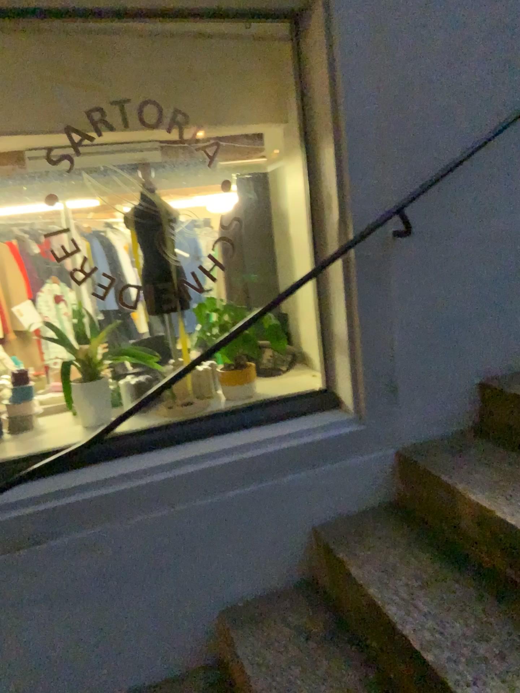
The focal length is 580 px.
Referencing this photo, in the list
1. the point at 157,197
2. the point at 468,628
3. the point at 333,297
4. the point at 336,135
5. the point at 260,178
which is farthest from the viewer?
the point at 260,178

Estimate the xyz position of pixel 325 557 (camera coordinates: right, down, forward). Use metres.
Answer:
(0.20, 0.67, 1.77)

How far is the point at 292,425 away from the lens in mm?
1825

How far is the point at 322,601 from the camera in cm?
173

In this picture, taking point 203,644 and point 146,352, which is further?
point 146,352

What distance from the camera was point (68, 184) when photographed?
2592 mm

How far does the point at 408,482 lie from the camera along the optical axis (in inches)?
72.7

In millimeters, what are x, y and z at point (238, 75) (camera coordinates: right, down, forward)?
(-69, -889, 1945)

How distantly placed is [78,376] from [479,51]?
1.61 meters

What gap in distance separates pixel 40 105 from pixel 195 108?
19.7 inches

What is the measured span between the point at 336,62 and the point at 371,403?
3.37 ft

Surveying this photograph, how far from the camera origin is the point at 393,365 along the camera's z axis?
72.2 inches

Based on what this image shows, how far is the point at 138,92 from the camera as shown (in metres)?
1.86

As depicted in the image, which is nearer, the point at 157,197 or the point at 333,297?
the point at 157,197

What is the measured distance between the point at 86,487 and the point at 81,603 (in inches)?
12.8

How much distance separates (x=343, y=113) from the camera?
1667mm

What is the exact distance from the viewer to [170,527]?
1.65m

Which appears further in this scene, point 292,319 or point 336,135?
point 292,319

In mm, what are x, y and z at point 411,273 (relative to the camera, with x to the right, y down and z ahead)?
(478, -205, 1800)

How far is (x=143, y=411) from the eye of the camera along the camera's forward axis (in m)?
1.94

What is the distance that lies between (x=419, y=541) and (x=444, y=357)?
0.59 m

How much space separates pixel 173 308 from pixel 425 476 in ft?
3.07

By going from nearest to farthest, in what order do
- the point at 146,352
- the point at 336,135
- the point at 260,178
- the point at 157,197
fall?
the point at 336,135
the point at 157,197
the point at 146,352
the point at 260,178
